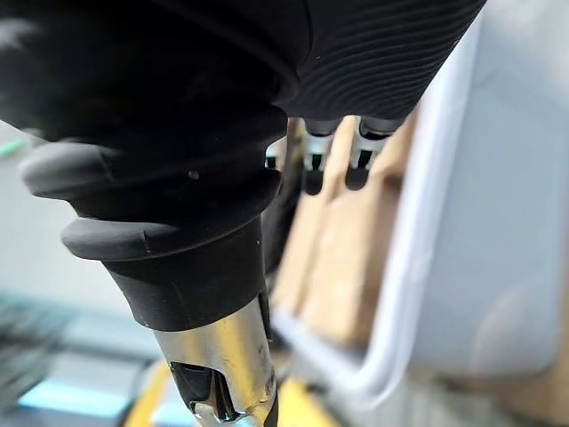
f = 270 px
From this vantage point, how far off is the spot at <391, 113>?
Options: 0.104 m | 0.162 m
0.104 m
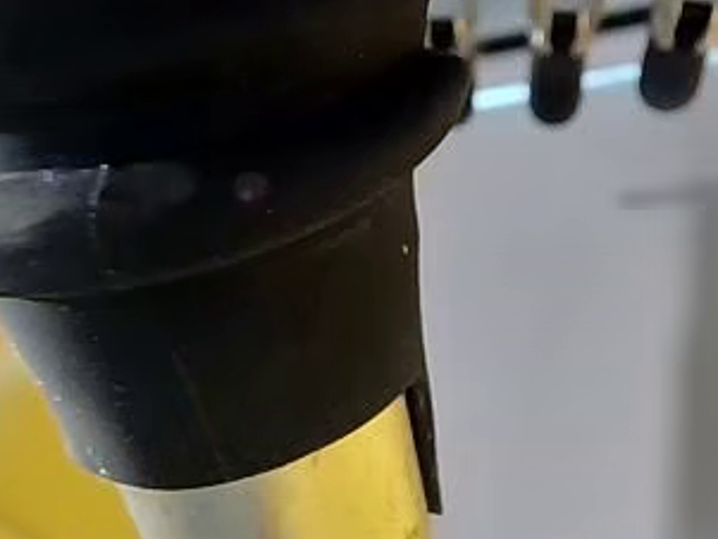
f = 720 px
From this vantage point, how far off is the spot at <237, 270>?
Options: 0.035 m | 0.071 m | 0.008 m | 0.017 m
0.071 m
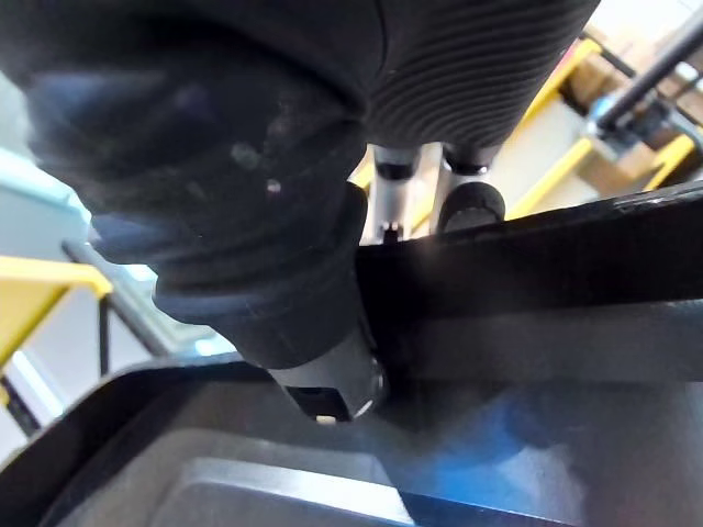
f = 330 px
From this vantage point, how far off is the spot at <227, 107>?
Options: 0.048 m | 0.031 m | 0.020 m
0.048 m
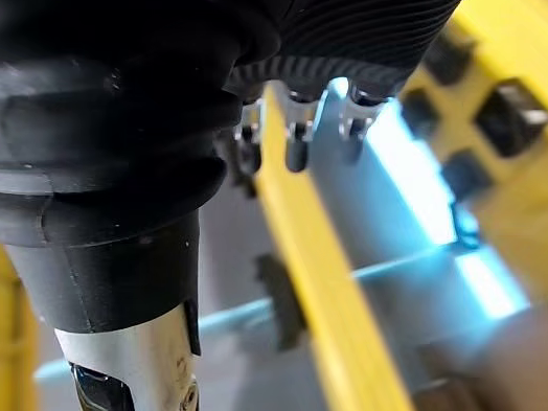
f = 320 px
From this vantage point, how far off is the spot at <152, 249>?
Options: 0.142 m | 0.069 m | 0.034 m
0.069 m
